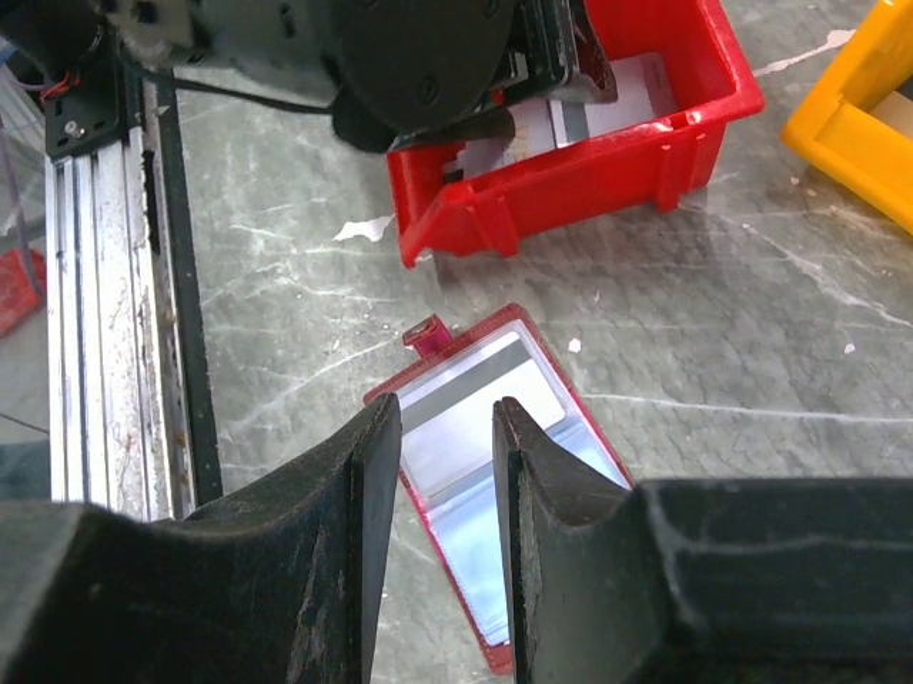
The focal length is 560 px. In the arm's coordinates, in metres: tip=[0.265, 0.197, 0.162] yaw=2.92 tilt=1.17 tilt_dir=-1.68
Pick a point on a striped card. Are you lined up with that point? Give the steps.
Striped card: pixel (478, 374)
Going straight down, the gripper lands at: (535, 447)
Offset right in the image ≈ -0.029 m
Offset up in the image ≈ 0.040 m
Image right, in the arm's axes = (cos(yaw), sin(yaw)) = (cos(2.92), sin(2.92)) = (-0.976, 0.220)
Image up, in the arm's axes = (-sin(yaw), cos(yaw)) = (-0.220, -0.976)
Move = offset right × image right + offset up × image up = -0.029 × (-0.976, 0.220) + 0.040 × (-0.220, -0.976) = (0.020, -0.045) m
New position = tip + move = (0.265, 0.197) + (0.020, -0.045) = (0.285, 0.152) m
Distance to move = √(0.020² + (-0.045)²) = 0.049 m
Lined up (within 0.02 m)? 0.049 ≥ 0.02, so no
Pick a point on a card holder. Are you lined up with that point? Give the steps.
Card holder: pixel (549, 392)
Going straight down, the gripper lands at: (535, 447)
Offset right in the image ≈ 0.009 m
Offset up in the image ≈ 0.028 m
Image right, in the arm's axes = (cos(yaw), sin(yaw)) = (cos(2.92), sin(2.92)) = (-0.976, 0.220)
Image up, in the arm's axes = (-sin(yaw), cos(yaw)) = (-0.220, -0.976)
Move = offset right × image right + offset up × image up = 0.009 × (-0.976, 0.220) + 0.028 × (-0.220, -0.976) = (-0.015, -0.025) m
New position = tip + move = (0.265, 0.197) + (-0.015, -0.025) = (0.250, 0.172) m
Distance to move = √((-0.015)² + (-0.025)²) = 0.029 m
Lined up (within 0.02 m)? 0.029 ≥ 0.02, so no
